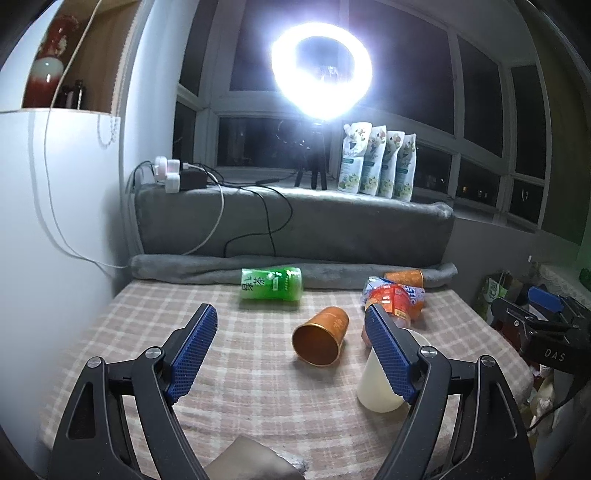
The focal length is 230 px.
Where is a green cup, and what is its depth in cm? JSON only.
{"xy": [272, 283], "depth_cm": 41.3}
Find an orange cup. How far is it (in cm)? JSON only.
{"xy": [321, 342], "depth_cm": 32.9}
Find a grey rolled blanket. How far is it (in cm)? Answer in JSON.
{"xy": [332, 273], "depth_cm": 48.5}
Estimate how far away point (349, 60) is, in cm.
46.3
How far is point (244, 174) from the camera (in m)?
1.179
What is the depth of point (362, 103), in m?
1.058
